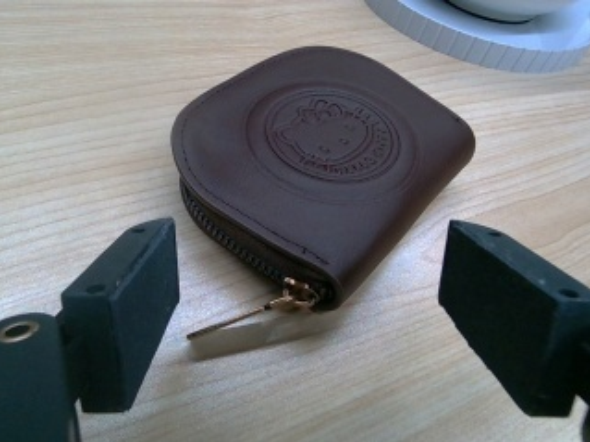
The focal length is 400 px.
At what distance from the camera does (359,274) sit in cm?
12.1

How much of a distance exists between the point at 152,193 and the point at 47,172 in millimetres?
40

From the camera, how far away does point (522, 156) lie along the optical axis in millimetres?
206

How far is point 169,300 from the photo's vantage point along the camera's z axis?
0.091 meters

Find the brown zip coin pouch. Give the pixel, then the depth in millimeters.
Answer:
(324, 161), 137 millimeters

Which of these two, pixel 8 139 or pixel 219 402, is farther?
pixel 8 139

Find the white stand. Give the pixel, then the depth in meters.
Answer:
(518, 43), 0.252 meters

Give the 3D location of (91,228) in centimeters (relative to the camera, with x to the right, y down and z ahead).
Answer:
(-7.0, 0.3, 13.4)

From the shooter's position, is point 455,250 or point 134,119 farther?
point 134,119

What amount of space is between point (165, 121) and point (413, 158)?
104 mm

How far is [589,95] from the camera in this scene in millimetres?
258

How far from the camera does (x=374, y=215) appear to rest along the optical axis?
0.420 ft

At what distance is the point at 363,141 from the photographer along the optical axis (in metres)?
0.146

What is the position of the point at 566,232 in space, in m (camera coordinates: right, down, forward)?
(0.117, 0.005, 0.178)

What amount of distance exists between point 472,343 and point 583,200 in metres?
0.145

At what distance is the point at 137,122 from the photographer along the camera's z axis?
0.552 ft

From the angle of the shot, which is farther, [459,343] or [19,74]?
[19,74]

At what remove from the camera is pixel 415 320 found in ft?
0.451

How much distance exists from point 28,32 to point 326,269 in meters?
0.195
